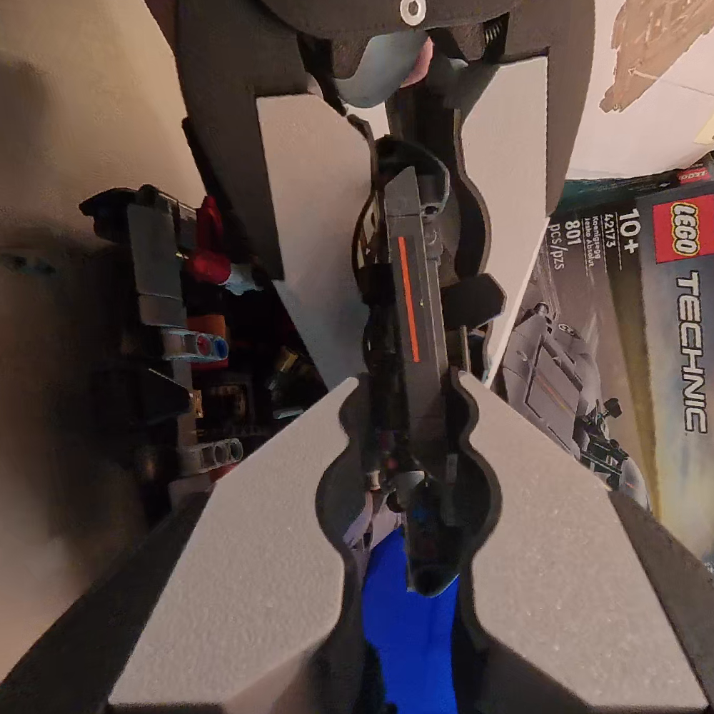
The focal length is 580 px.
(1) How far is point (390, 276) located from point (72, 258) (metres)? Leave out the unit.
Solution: 0.100
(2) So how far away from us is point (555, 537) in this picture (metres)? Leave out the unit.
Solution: 0.079
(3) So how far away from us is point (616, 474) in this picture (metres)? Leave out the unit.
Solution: 0.430
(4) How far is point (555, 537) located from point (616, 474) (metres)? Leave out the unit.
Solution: 0.400
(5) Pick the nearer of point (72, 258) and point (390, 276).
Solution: point (390, 276)
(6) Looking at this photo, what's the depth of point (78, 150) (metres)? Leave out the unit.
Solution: 0.197
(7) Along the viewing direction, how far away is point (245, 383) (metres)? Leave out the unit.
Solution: 0.201
